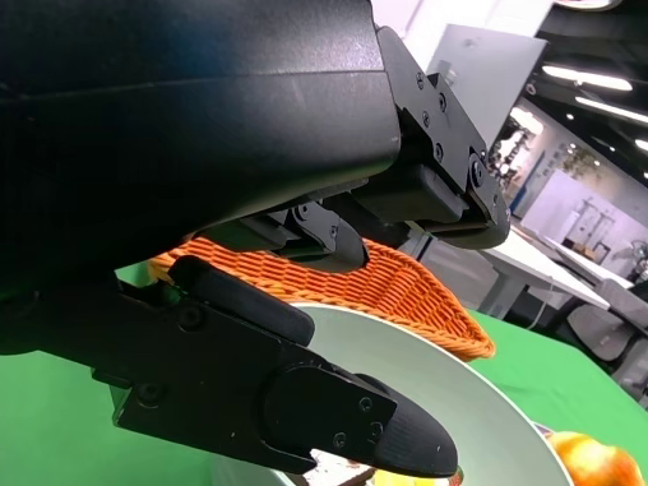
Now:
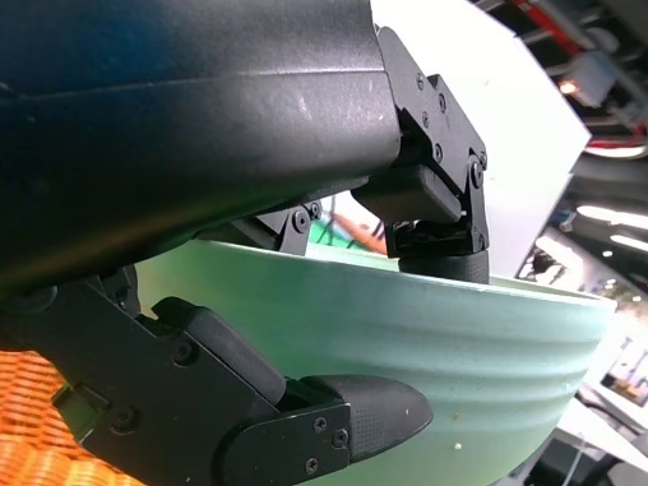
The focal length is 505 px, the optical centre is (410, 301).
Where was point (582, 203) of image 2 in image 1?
[547, 62]
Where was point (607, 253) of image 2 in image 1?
[570, 116]
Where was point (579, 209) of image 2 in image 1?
[544, 69]
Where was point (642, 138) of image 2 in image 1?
out of view
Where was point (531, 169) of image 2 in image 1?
[507, 34]
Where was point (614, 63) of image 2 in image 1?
out of view
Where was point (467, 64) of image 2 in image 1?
out of view
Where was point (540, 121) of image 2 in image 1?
out of view
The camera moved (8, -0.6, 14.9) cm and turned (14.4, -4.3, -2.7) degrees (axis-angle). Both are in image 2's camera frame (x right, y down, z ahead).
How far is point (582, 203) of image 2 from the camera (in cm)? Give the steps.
Match in image 1: (547, 62)
Lens distortion: small
With the camera's turn undone = (547, 62) rotated by (-14.4, 4.3, 2.7) degrees = (584, 207)
Shift in y = 207 - 203 = 4 px, too small to triangulate
Estimated depth: about 526.4 cm
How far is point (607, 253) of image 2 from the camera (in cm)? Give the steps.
Match in image 1: (570, 116)
Lens distortion: small
With the camera's turn undone = (570, 116) rotated by (-14.4, 4.3, 2.7) degrees = (608, 256)
Shift in y = 256 - 253 = 3 px, too small to triangulate
Estimated depth: about 521.4 cm
